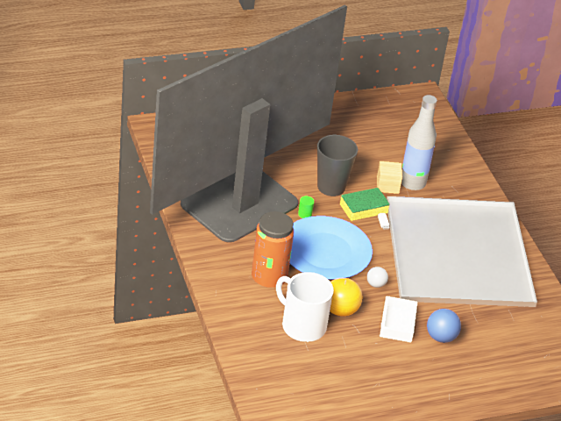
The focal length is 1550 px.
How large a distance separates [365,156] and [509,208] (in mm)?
347

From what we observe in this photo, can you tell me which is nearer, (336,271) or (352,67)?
(336,271)

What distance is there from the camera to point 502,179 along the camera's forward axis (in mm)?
4591

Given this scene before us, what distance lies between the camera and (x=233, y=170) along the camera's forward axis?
3.259 metres

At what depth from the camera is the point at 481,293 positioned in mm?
3215

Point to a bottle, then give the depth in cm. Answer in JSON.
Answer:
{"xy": [420, 147], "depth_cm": 337.0}

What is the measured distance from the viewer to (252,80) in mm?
3128

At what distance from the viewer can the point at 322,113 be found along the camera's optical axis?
11.084 ft

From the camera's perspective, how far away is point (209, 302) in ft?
10.240

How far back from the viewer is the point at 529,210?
4497 millimetres

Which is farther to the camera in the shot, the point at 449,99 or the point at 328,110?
the point at 449,99

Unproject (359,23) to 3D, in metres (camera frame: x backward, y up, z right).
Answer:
(-5.134, 0.620, 0.263)

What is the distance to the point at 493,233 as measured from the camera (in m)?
3.360

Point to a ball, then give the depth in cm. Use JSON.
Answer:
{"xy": [443, 325], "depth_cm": 305.5}

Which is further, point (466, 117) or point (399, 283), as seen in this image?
point (466, 117)

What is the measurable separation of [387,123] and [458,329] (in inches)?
28.12

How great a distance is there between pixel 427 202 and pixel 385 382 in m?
0.554

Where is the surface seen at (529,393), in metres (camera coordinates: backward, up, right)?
(-3.019, -0.356, 0.485)

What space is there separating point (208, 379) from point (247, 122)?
94.4cm
